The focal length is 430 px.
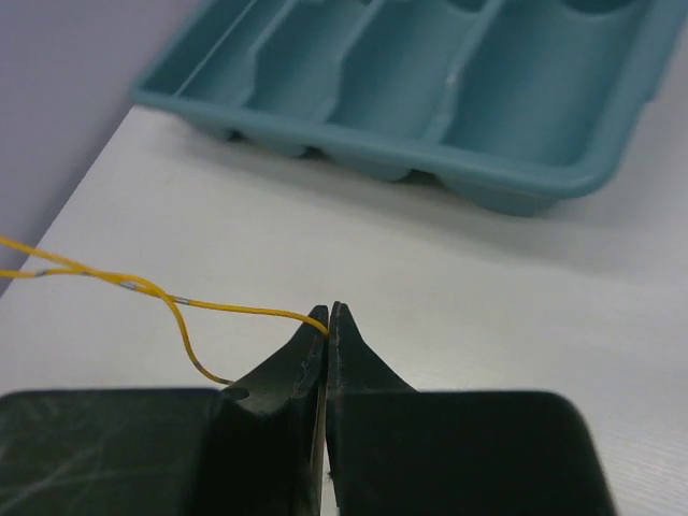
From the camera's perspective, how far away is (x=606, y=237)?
1.004 ft

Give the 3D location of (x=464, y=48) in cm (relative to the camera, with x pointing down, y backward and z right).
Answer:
(-18.1, -35.8, 10.1)

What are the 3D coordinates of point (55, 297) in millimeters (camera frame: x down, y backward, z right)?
(43, -495, -343)

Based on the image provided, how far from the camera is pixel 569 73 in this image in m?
0.372

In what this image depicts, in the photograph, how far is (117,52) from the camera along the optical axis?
2.012 ft

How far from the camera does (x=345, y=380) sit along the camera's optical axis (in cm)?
8.2

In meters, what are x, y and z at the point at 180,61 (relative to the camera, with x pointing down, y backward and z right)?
(-0.238, -0.503, -0.198)

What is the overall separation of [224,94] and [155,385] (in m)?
0.337

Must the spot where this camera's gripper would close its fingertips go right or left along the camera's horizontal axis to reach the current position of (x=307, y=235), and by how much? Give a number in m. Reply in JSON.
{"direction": "left", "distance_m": 0.031}

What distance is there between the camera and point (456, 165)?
266 mm

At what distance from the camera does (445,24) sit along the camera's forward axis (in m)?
0.463

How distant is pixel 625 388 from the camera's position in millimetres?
258

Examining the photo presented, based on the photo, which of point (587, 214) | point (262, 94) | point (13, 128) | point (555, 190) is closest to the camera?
point (555, 190)

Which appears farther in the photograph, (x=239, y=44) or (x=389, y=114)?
(x=239, y=44)

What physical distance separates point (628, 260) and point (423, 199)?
164mm

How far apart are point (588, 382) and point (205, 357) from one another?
301 mm

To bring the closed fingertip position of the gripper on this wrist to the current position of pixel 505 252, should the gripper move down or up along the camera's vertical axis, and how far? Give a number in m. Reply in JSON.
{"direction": "up", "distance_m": 0.026}

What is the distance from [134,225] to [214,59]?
8.79 inches

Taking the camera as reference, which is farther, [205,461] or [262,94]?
[262,94]

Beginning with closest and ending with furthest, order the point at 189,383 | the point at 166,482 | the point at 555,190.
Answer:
1. the point at 166,482
2. the point at 555,190
3. the point at 189,383

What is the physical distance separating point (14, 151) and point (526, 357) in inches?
26.47

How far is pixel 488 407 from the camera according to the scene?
1.30 inches

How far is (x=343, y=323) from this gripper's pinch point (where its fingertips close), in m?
0.026

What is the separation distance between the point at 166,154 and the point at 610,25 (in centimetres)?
51.3

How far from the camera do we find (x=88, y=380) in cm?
41.5

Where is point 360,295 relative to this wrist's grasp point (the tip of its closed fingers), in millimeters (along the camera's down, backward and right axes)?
(9, -205, 17)

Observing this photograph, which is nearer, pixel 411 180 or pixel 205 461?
pixel 205 461
